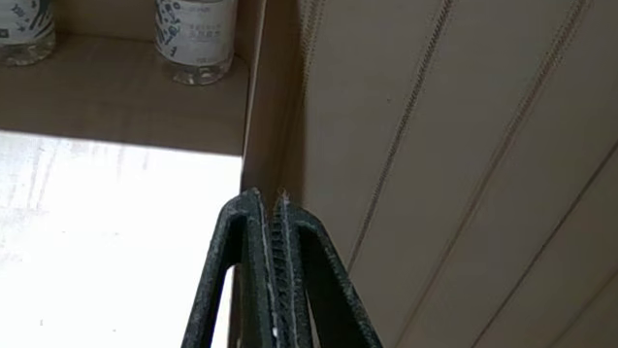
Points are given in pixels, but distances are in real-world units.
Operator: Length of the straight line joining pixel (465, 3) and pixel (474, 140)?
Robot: 12.9 cm
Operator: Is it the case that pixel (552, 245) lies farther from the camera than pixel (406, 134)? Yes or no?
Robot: Yes
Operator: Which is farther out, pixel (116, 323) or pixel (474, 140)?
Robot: Pixel (474, 140)
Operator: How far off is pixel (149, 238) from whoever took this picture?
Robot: 41.5 cm
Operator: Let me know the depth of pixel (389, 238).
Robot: 60.9 cm
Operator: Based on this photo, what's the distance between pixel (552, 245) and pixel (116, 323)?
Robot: 43.9 cm
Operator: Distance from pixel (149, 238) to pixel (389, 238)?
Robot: 26.7 cm
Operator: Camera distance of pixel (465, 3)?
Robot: 43.0 cm
